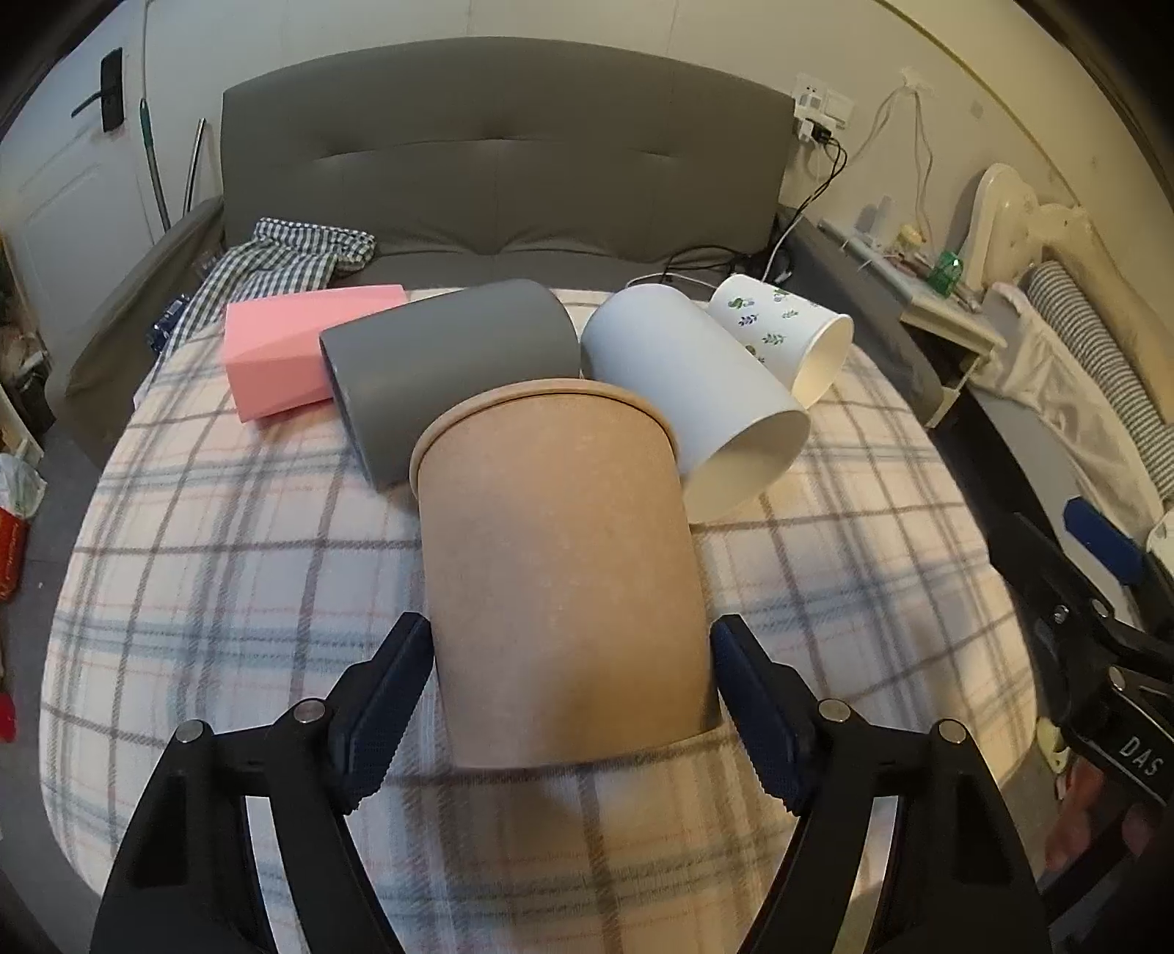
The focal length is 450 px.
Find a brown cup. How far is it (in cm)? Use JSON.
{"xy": [560, 564], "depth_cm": 9.2}
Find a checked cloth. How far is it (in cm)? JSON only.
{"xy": [238, 564], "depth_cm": 15.6}
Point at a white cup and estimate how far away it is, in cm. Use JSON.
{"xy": [800, 339], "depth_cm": 21.8}
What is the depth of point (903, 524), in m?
0.219
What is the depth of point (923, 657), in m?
0.168
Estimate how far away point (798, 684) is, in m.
0.079
